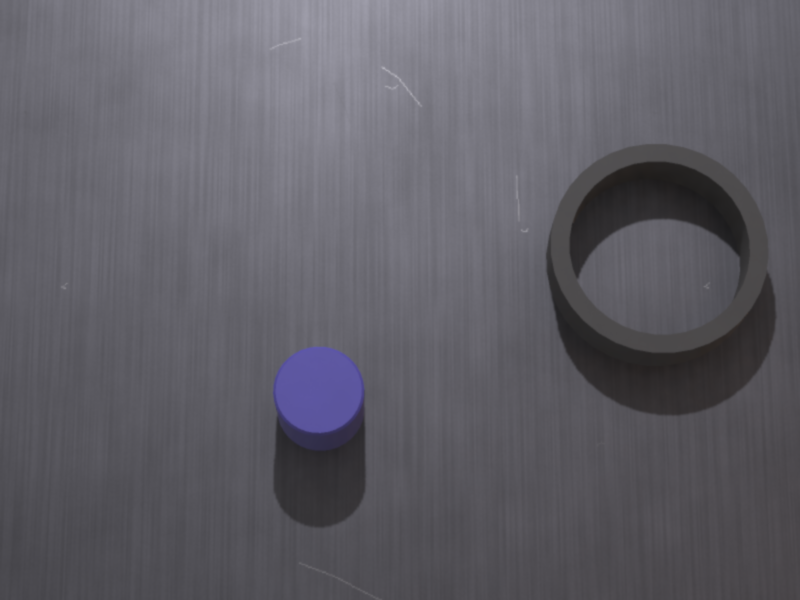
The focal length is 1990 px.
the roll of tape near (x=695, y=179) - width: 3.6 in
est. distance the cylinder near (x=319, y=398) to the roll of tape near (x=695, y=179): 7.5 in
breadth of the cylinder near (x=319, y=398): 1.4 in
